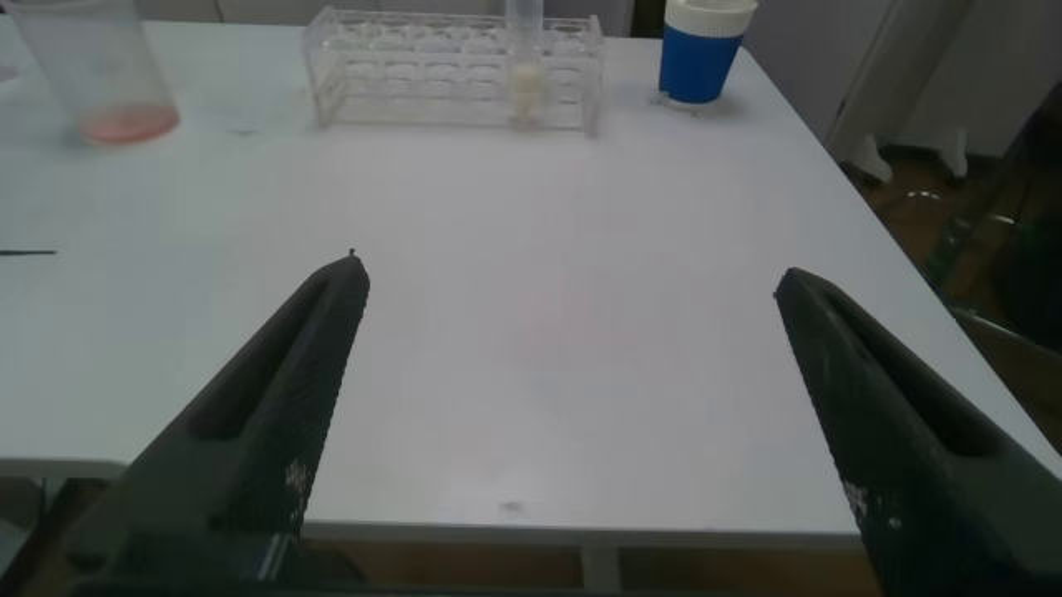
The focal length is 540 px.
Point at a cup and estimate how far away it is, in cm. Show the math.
Position in the image: (83, 33)
Opposite edges: (52, 85), (143, 30)
Apparent span = sqrt((143 - 52)**2 + (85 - 30)**2) = 106 px
True span ~ 7.7 cm
Depth = focal length * true span / apparent span = 540 * 7.7 / 106 = 39.2 cm
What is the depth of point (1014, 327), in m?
1.245
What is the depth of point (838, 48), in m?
1.410
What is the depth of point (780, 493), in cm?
23.8
